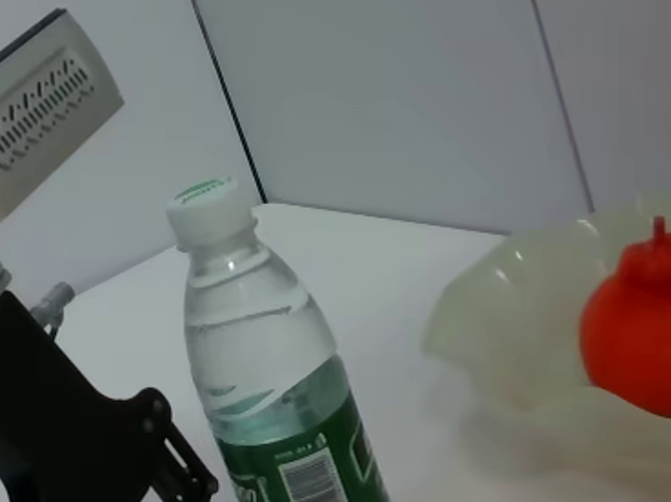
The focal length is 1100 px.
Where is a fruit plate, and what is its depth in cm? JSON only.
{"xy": [502, 324], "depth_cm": 55.5}
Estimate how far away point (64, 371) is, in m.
0.405
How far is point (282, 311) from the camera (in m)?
0.428
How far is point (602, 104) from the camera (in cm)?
63.4
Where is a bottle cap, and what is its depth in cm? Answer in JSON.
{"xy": [211, 211], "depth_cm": 41.8}
